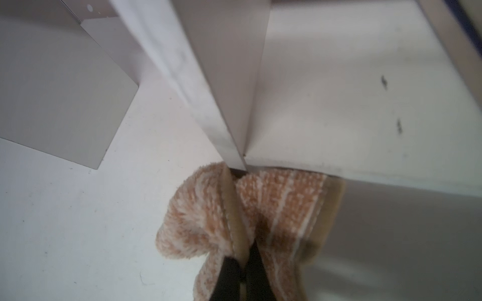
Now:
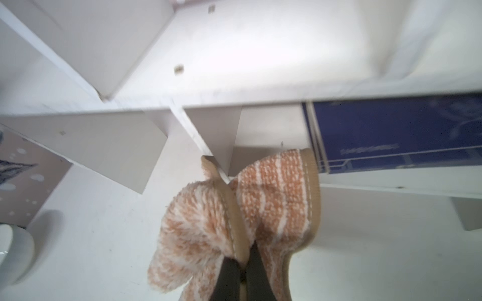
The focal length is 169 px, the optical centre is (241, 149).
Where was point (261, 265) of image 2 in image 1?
on the gripper
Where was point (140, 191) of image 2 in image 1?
[95, 165]
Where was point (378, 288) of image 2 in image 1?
out of view
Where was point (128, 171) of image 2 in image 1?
[67, 133]
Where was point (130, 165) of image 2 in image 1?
[69, 124]
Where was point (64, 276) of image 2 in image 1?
out of view
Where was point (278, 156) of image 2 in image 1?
moved
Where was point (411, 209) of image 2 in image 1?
out of view
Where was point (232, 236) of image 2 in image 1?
moved
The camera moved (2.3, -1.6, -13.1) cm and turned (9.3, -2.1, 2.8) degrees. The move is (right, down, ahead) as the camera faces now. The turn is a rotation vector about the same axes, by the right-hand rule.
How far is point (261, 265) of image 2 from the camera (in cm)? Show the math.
In image 1: it moves with the camera, so can't triangulate
Depth ≈ 7.2 cm
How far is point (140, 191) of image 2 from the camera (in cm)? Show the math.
In image 1: (95, 165)
Lens distortion: small
Without the rotation = (95, 165) rotated by (-9.3, 2.1, -2.8) degrees = (103, 200)
Disparity in x = 103 - 140 = -37 px
Pixels from centre = 103 - 241 = -138 px
Depth = (focal length * move right - pixels from centre * move ahead) / disparity = (169 * 2.3 - (-138) * (-13.1)) / (-37) = (388.7 - 1807.8) / (-37) = -1419.1 / (-37) = 38.4 cm
